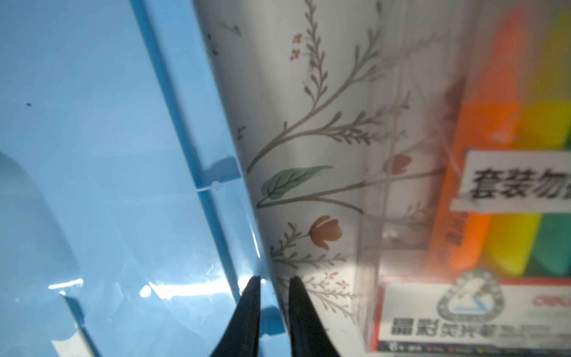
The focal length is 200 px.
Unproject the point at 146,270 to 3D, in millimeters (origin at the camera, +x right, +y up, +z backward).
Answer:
(-67, -47, -104)

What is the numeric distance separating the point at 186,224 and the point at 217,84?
61 millimetres

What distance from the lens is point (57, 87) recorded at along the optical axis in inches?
3.20

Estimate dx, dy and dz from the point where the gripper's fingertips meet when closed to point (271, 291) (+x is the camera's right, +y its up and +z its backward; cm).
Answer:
(0.0, -0.6, -0.7)

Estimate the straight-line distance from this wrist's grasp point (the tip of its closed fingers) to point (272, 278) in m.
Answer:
0.006

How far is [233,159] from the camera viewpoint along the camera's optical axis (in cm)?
8.7

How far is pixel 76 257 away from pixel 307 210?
120 mm

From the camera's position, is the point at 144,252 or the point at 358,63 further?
the point at 144,252

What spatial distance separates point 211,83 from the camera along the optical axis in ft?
0.260

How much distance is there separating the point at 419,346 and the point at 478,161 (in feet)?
0.252

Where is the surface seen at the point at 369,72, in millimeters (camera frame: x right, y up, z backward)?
(36, 36, -77)

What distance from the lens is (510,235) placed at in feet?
0.240

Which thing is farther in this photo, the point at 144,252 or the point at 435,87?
the point at 144,252

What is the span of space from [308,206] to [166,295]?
89mm

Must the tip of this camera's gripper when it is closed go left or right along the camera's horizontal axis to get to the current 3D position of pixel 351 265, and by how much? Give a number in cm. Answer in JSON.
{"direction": "right", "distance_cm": 3.9}

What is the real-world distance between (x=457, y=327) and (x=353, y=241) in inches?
1.98

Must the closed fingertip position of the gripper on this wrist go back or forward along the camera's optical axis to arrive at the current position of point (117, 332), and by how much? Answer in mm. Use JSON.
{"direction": "forward", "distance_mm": 21}

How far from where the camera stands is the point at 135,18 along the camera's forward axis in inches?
2.91

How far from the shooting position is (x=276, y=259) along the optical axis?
9.9 centimetres

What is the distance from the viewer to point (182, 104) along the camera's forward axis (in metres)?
0.082

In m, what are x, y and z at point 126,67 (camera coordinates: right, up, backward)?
(-0.058, 0.039, -0.079)

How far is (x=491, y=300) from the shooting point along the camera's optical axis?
0.258 feet

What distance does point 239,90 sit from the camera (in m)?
0.079

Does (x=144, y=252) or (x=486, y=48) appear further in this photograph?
(x=144, y=252)

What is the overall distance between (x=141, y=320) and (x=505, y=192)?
0.573ft
